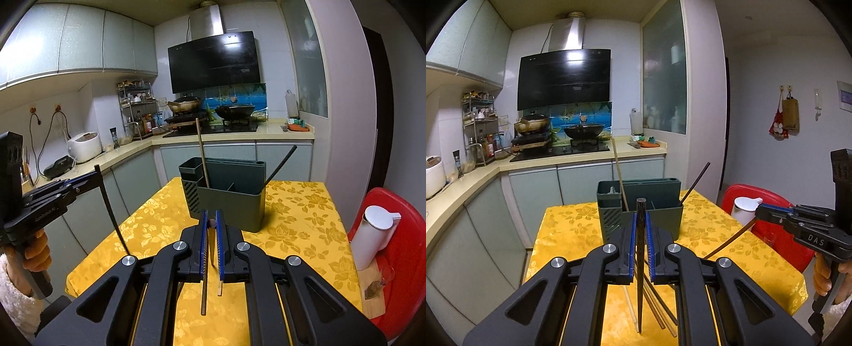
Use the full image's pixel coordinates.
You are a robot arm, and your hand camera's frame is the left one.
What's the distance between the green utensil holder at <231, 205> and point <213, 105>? 137.4cm
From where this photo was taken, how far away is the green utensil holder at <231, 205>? 38.1cm
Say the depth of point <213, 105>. 152.5cm
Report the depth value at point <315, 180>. 88.0cm
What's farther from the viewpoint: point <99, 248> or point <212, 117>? Point <212, 117>
